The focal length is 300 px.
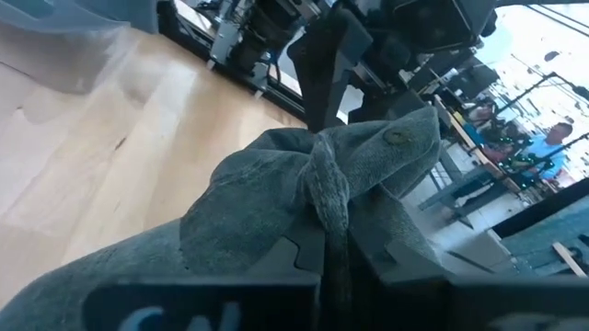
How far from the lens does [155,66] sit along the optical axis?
0.44 meters

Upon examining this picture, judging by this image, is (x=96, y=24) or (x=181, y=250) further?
(x=96, y=24)

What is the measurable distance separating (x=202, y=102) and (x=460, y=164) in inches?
147.95

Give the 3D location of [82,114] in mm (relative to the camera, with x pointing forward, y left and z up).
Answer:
(312, 222, 55)

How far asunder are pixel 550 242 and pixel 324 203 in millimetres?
3898

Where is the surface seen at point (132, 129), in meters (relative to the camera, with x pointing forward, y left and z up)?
(0.344, 0.186, 0.044)

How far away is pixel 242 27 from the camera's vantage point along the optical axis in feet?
1.76

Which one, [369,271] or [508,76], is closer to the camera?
[369,271]

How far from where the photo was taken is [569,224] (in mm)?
2914

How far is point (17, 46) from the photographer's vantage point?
0.31m

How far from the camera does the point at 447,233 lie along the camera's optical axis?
3.26 meters

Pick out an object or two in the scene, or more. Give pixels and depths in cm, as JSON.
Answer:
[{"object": "crown", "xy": [329, 207], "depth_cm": 8.8}]

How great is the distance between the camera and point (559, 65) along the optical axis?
3.52 m

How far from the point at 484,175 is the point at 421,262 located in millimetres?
3770

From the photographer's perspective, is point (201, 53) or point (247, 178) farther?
point (201, 53)

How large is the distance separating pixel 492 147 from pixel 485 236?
1.05 metres

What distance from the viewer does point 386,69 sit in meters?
0.23

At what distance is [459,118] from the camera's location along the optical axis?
3.66 metres
